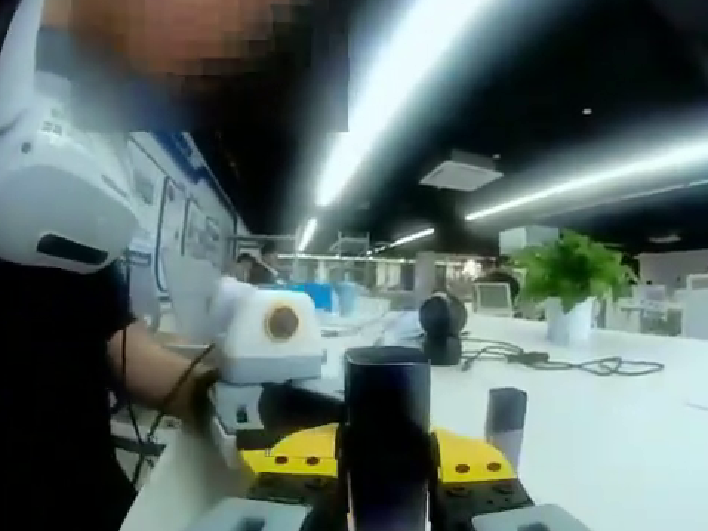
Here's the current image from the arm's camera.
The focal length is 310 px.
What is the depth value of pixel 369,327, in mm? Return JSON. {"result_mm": 1073}
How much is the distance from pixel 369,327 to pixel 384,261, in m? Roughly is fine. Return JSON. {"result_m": 4.43}
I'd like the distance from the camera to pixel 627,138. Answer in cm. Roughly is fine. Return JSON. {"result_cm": 224}
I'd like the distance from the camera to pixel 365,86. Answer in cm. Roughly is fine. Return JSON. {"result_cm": 259}
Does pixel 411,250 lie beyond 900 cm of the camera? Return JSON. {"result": false}
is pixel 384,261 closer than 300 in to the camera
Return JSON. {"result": true}
